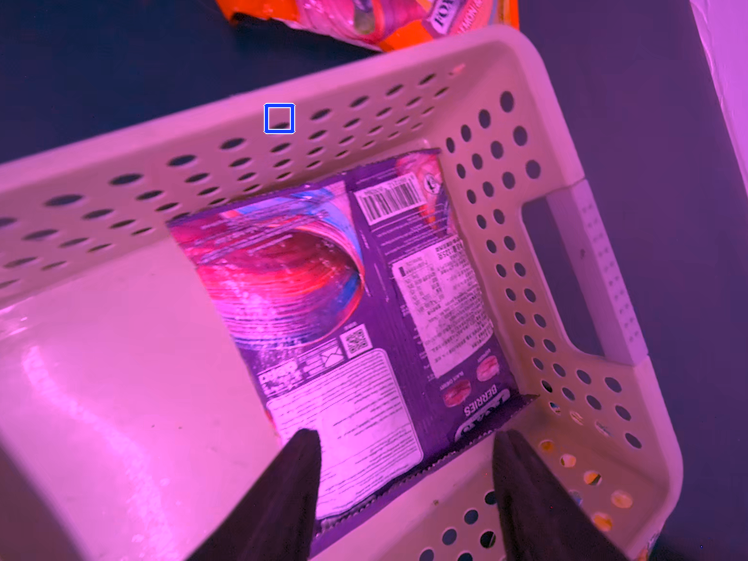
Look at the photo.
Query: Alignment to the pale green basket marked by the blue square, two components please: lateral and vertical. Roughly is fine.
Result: About 2 inches to the left and 3 inches up.
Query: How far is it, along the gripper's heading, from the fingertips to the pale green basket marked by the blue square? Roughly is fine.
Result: That'd be 2 inches.
